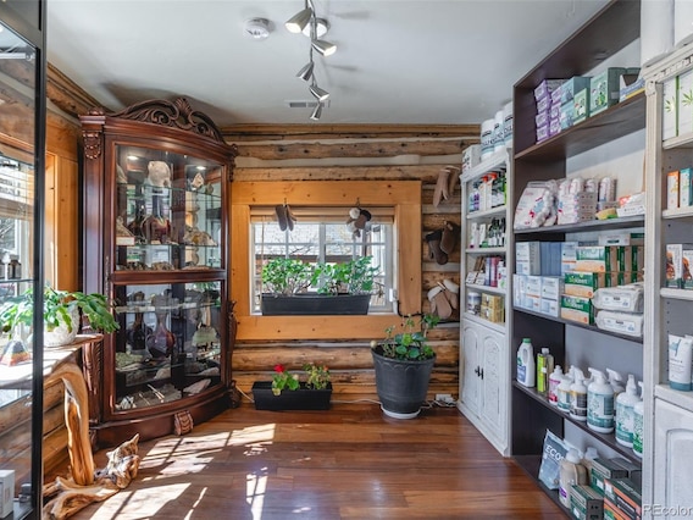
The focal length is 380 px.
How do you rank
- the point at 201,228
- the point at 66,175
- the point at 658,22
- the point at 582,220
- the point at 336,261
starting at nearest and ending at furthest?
the point at 658,22 < the point at 582,220 < the point at 66,175 < the point at 201,228 < the point at 336,261

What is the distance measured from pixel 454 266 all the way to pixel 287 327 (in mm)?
1625

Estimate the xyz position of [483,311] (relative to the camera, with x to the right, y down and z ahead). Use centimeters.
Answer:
(106, 40, 301)

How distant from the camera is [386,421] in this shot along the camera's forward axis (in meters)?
3.05

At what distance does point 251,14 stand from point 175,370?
99.1 inches

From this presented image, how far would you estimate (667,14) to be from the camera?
1458 mm

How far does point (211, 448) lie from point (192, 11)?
2606 millimetres

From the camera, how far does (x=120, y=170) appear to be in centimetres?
257

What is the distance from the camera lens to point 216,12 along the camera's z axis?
1.86 m

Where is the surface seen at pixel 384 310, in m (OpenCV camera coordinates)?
(0.36, 0.48, 3.66)

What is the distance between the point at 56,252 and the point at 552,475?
10.8 ft

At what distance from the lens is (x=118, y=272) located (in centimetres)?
250

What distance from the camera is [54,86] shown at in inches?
93.0

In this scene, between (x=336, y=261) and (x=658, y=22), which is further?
(x=336, y=261)

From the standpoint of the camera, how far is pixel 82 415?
2.02 m

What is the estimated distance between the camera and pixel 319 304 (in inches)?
134

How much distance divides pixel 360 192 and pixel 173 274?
1.70 metres

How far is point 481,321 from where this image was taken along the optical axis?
294 cm

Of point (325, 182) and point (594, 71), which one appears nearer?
point (594, 71)

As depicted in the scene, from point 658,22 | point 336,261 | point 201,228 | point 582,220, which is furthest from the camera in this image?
point 336,261

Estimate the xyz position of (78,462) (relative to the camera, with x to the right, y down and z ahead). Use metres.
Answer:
(-1.48, 1.11, 2.05)

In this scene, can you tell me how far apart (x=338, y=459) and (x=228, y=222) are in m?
1.97

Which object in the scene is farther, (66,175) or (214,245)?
(214,245)
